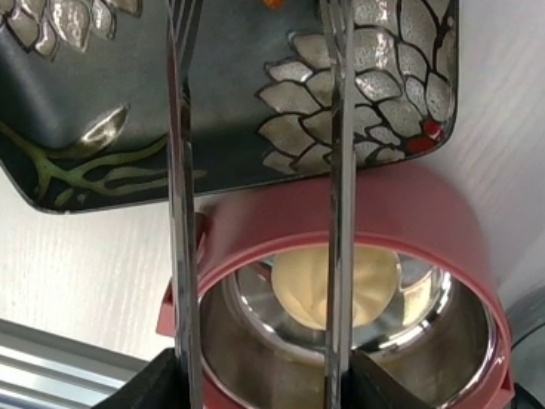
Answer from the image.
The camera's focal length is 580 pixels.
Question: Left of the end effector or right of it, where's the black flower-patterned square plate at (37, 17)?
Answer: Left.

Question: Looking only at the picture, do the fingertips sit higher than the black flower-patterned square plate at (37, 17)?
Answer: No.

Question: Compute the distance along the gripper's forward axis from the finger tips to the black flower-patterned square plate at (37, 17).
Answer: 13.9 cm.

